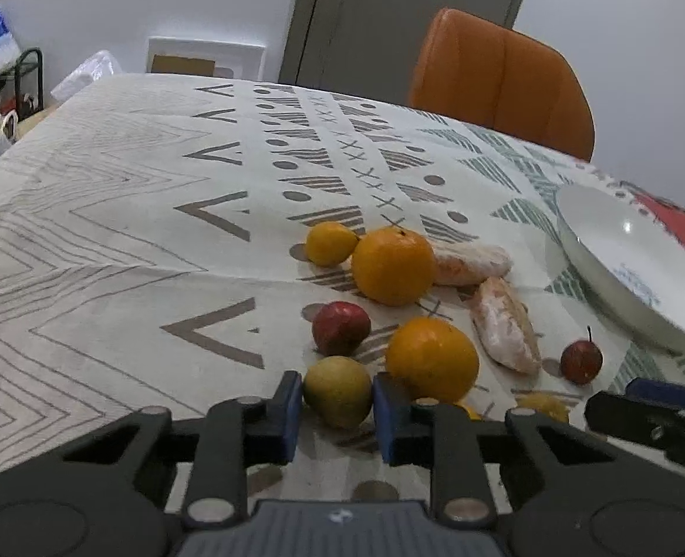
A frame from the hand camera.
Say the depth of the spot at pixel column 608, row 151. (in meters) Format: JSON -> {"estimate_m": 1.103}
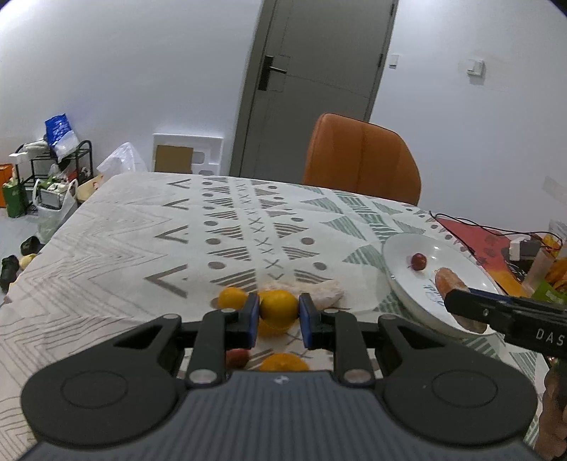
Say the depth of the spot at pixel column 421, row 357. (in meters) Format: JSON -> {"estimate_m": 0.062}
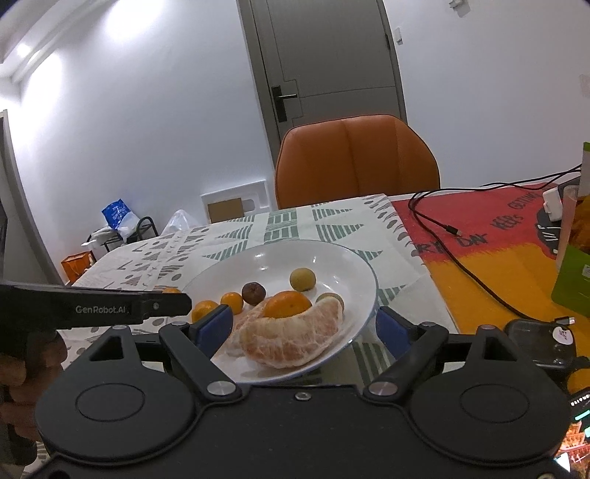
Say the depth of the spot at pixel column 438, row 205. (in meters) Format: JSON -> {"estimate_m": 0.459}
